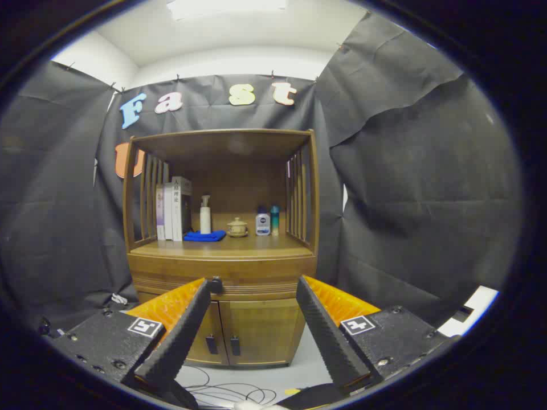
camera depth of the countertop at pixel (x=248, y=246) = 23 in.
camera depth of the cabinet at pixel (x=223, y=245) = 24 in.
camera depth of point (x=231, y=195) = 39 in.
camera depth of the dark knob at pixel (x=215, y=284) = 16 in.
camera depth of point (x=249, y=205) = 39 in.
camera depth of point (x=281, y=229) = 34 in.
